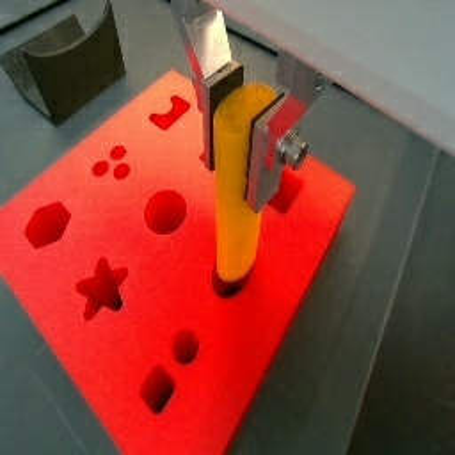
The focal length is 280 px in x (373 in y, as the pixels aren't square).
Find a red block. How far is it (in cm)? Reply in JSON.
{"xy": [125, 299], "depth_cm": 19.5}
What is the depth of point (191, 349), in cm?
19.5
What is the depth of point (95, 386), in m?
0.17
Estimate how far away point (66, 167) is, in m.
0.25
